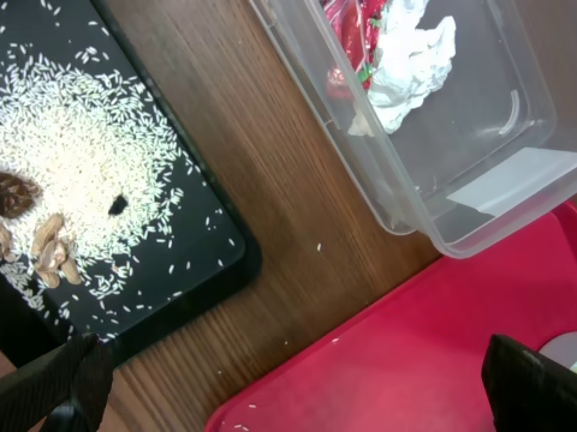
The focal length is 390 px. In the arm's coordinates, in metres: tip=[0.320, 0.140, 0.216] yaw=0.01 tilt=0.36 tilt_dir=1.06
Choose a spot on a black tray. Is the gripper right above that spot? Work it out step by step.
Black tray: at (25, 334)
Going straight down, the gripper lands at: (244, 219)
Gap right in the image ≈ -0.167 m
Gap up in the image ≈ -0.084 m
Image right, in the arm's axes = (cos(yaw), sin(yaw)) = (cos(0.01), sin(0.01)) = (1.000, 0.010)
Image up, in the arm's axes = (-sin(yaw), cos(yaw)) = (-0.010, 1.000)
Move = gap right * image right + gap up * image up = -0.167 * (1.000, 0.010) + (-0.084) * (-0.010, 1.000) = (-0.166, -0.086) m
Target = tip + move = (0.320, 0.140) + (-0.166, -0.086) = (0.154, 0.054) m
Distance to move = sqrt((-0.166)^2 + (-0.086)^2) = 0.187 m
Lined up (within 0.02 m)? 0.187 >= 0.02, so no
